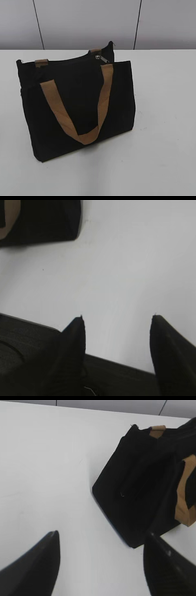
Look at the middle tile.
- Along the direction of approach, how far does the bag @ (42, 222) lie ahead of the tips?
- Around 0.284 metres.
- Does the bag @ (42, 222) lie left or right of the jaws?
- Left.
